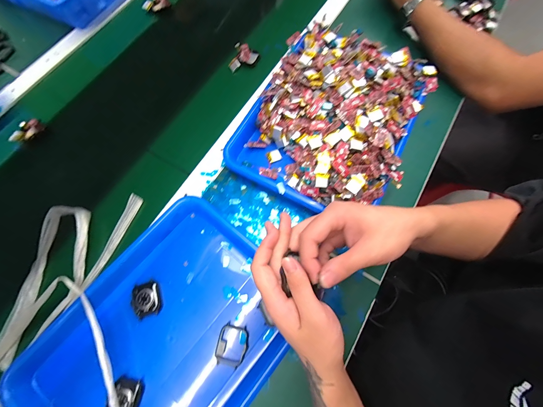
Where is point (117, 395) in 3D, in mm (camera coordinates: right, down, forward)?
(-184, 229, 290)

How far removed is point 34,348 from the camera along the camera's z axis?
12.34 inches

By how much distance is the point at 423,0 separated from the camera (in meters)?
0.434

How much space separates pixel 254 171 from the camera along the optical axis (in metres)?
0.378

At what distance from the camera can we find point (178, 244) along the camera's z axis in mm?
366

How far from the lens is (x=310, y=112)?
1.224 ft

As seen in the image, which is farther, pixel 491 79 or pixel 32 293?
pixel 491 79

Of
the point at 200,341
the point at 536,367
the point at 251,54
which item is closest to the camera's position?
the point at 536,367

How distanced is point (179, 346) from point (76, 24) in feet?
2.183

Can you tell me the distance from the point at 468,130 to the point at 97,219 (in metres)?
0.840

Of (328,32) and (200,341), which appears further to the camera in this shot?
(328,32)

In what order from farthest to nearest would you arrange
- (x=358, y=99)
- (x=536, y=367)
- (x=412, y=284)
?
(x=412, y=284), (x=358, y=99), (x=536, y=367)

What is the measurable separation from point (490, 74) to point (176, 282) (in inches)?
23.06

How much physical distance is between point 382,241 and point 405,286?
26.4cm

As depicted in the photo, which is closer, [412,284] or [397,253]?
[397,253]

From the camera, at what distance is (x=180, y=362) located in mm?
316

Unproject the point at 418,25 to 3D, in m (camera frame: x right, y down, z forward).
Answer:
(0.276, -0.336, 0.456)

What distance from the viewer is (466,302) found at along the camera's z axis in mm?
293

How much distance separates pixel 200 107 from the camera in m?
0.493

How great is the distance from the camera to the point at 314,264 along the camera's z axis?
0.759 feet

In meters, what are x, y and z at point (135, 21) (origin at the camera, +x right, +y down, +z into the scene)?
(-0.315, -0.422, 0.562)

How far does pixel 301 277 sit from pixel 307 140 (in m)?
0.215

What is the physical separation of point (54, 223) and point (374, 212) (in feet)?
1.512
